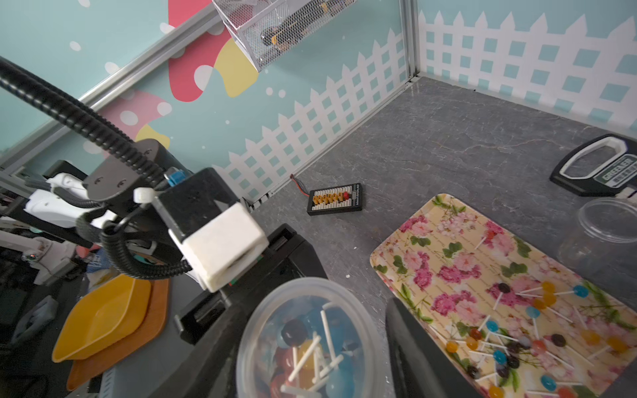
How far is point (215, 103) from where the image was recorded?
0.573 m

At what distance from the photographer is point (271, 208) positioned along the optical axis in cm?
67.5

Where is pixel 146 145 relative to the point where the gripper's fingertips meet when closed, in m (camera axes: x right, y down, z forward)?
(-0.131, -0.085, 0.079)

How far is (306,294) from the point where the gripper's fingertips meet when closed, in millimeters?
10

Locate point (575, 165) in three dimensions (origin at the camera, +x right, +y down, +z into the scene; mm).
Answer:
(471, -46, 400)

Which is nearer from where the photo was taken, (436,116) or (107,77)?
(107,77)

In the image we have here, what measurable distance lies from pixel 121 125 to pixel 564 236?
34.80 inches

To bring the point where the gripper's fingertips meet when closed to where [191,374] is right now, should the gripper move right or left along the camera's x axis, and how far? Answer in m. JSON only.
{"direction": "left", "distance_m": 0.033}

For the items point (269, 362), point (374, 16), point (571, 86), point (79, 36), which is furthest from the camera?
point (374, 16)

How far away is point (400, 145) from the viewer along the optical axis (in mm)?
604

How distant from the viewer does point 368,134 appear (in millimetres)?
682

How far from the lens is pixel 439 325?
14.12 inches

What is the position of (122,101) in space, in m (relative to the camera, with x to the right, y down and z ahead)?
(-0.420, -0.187, 0.488)

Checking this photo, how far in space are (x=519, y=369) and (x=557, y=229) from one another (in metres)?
0.220

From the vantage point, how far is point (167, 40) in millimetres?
452

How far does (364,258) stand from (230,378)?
420 mm

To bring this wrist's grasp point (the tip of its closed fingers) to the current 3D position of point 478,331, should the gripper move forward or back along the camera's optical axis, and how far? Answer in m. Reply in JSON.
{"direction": "forward", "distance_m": 0.233}

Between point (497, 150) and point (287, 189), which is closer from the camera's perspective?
point (497, 150)

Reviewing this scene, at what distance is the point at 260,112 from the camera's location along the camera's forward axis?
2.098 ft

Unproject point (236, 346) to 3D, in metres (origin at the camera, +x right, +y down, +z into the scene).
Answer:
(-0.030, 0.055, 0.086)

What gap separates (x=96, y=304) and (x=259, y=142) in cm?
68.8

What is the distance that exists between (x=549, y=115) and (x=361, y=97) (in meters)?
0.475

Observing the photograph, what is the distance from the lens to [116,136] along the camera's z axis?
0.385ft

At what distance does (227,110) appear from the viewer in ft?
1.955

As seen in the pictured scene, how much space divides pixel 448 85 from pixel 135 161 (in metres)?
0.782

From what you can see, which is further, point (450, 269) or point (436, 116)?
point (436, 116)

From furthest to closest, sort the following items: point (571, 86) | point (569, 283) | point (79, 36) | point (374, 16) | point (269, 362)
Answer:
point (374, 16) → point (571, 86) → point (79, 36) → point (569, 283) → point (269, 362)
